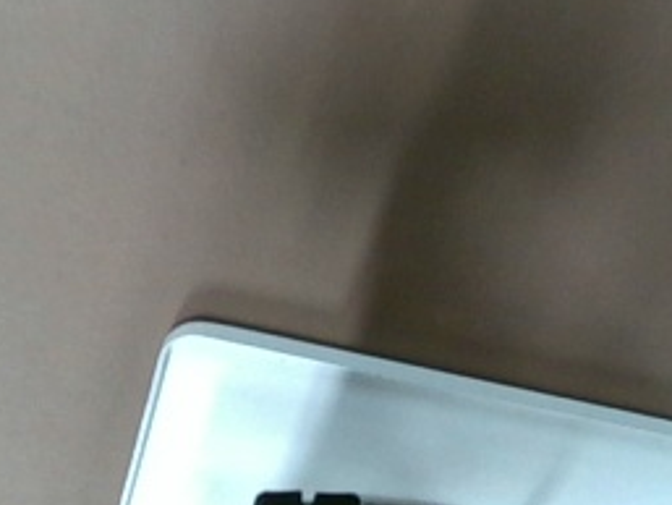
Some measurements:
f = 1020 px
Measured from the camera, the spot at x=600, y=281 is 11.8 inches away.
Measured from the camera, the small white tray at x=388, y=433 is 12.5 inches away.
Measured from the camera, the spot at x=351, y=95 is 10.6 inches away.
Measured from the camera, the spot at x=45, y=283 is 11.4 inches away.
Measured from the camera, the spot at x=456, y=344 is 12.1 inches away.
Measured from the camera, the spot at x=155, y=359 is 12.0 inches away.
